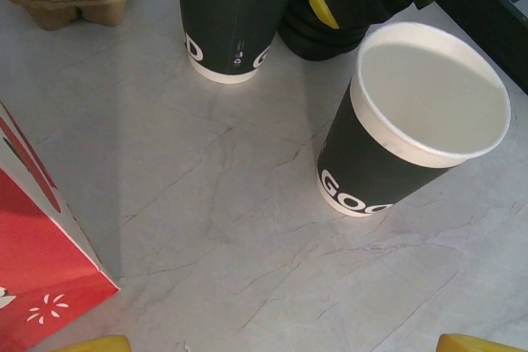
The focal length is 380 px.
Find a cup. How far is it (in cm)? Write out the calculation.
Pixel: (424, 108)
Endpoints: (361, 46), (434, 178)
Apparent size = sqrt((434 - 361)^2 + (178 - 46)^2) = 151 px
Physical size ≈ 8.0 cm
Distance = focal length * physical size / apparent size = 380 * 8.0 / 151 = 20.1 cm
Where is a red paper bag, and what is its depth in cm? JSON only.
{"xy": [43, 277], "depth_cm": 15.5}
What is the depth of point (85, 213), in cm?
23.4
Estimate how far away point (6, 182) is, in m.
0.091
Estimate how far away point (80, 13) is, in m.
0.292
